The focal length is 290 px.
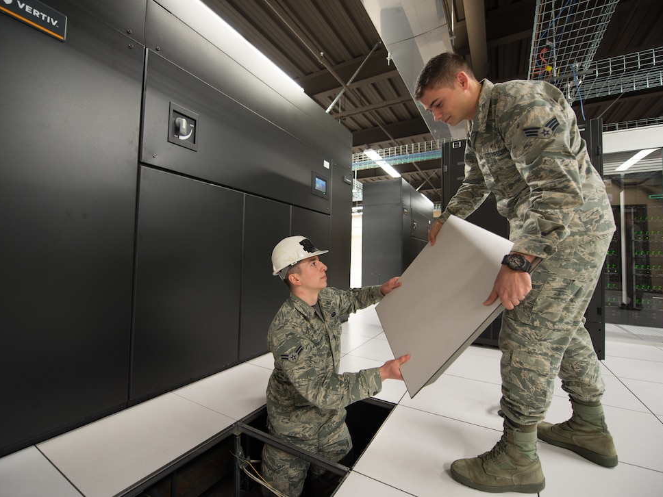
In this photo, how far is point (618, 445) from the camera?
4.01ft

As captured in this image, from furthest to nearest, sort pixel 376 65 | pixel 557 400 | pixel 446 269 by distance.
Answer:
pixel 376 65 > pixel 557 400 > pixel 446 269

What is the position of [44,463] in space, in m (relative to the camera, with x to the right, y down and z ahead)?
(-1.00, 0.75, 0.97)

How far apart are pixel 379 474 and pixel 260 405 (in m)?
0.67

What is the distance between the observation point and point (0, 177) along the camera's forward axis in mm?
965

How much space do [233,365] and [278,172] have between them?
1487 millimetres

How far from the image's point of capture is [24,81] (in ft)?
3.33

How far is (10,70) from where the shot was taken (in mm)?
986

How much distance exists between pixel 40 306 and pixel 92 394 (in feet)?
1.47

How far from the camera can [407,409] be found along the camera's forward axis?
147 centimetres

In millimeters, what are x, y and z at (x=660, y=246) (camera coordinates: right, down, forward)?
(4096, -31, 3753)

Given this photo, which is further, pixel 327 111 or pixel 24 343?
pixel 327 111

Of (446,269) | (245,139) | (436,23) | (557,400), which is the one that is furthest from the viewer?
(436,23)

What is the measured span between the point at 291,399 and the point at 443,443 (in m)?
0.65

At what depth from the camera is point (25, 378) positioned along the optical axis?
3.34 ft

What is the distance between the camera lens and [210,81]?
178 cm

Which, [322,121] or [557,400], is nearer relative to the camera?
[557,400]

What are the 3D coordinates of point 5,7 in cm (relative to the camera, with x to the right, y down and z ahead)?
(-114, -85, 97)

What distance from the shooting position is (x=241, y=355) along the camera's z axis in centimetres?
199

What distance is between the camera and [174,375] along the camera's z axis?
155cm

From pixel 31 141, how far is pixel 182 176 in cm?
63

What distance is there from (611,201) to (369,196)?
10.9ft

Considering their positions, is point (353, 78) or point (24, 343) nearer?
point (24, 343)
